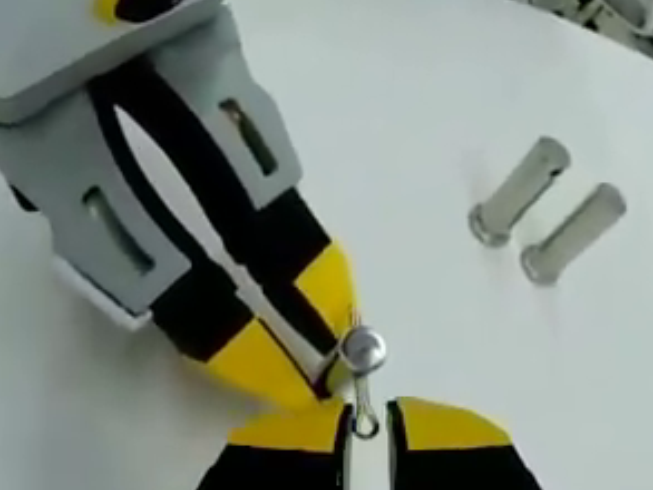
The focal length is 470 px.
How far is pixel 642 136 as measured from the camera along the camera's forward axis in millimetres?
363

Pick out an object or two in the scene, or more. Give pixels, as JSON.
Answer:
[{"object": "cotter pin", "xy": [353, 422]}]

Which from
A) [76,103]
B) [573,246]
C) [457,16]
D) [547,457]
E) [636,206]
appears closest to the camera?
[76,103]

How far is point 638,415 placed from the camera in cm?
20.1

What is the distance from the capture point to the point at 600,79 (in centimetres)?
40.4

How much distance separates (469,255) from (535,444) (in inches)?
3.98

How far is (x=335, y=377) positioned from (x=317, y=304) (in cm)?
2.6

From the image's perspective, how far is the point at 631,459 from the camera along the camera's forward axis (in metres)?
0.19

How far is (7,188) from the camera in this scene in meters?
0.18

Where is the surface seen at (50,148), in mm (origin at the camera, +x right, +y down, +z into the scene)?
(-67, -21, 99)

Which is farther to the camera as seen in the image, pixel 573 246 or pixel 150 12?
pixel 573 246

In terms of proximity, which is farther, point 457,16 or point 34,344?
point 457,16

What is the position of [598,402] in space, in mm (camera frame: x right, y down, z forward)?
(135, 84, 202)

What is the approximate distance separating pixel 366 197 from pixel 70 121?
0.16m

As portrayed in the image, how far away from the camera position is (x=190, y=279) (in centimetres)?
12.1

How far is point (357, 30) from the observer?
0.32m

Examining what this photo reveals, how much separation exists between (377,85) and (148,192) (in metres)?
0.21

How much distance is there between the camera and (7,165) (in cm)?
9.3
